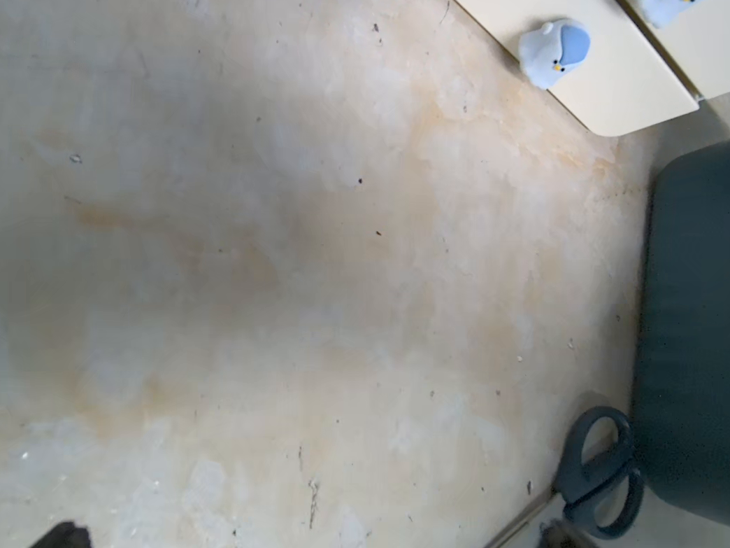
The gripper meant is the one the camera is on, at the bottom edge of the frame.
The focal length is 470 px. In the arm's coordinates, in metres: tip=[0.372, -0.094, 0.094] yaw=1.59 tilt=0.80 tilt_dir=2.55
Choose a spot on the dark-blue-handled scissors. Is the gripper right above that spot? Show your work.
Dark-blue-handled scissors: pixel (588, 481)
Spot straight below the gripper: (207, 468)
Error right in the picture ~ 0.205 m
Error up in the picture ~ -0.026 m
Picture right, in the arm's axes = (cos(yaw), sin(yaw)) = (cos(1.59), sin(1.59)) = (-0.019, 1.000)
Picture up, in the arm's axes = (-sin(yaw), cos(yaw)) = (-1.000, -0.019)
Move = error right * picture right + error up * picture up = 0.205 * (-0.019, 1.000) + (-0.026) * (-1.000, -0.019) = (0.022, 0.205) m
New position = tip + move = (0.372, -0.094) + (0.022, 0.205) = (0.394, 0.111) m
Length of the move = sqrt(0.022**2 + 0.205**2) = 0.206 m
Lined up (within 0.02 m)? 0.206 >= 0.02, so no
